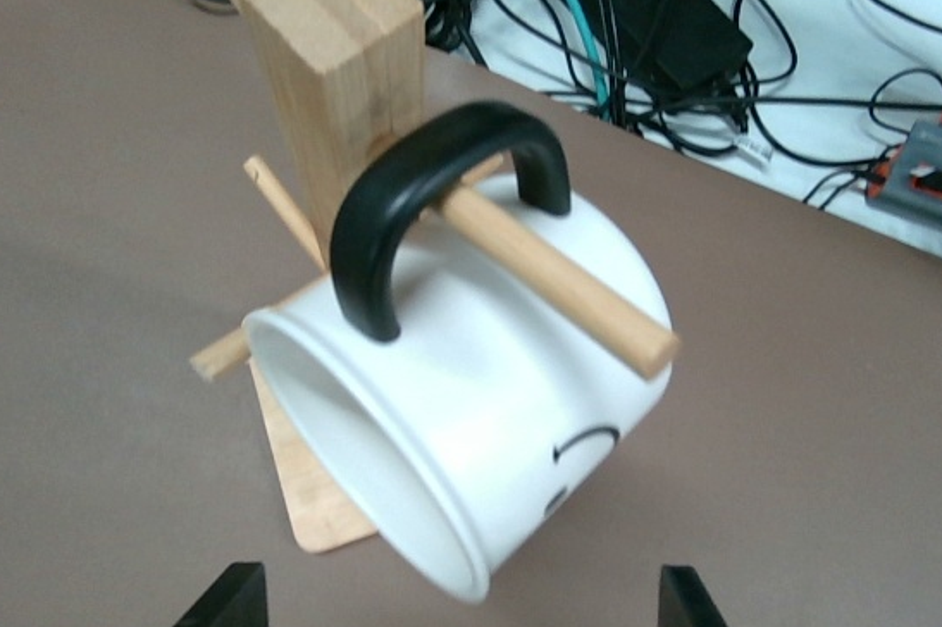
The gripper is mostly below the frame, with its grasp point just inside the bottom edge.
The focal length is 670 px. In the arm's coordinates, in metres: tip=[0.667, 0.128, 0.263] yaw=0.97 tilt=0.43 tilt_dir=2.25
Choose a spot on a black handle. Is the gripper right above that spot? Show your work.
Black handle: pixel (427, 161)
Spot straight below the gripper: (462, 602)
Gap right in the image ≈ -0.011 m
Gap up in the image ≈ 0.081 m
Image right, in the arm's axes = (cos(yaw), sin(yaw)) = (cos(0.97), sin(0.97)) = (0.565, 0.825)
Image up, in the arm's axes = (-sin(yaw), cos(yaw)) = (-0.825, 0.565)
Move = gap right · image right + gap up · image up = -0.011 · (0.565, 0.825) + 0.081 · (-0.825, 0.565) = (-0.073, 0.037) m
New position = tip + move = (0.667, 0.128) + (-0.073, 0.037) = (0.594, 0.165) m
Distance to move = √((-0.073)² + 0.037²) = 0.082 m
Lined up (within 0.02 m)? 0.082 ≥ 0.02, so no
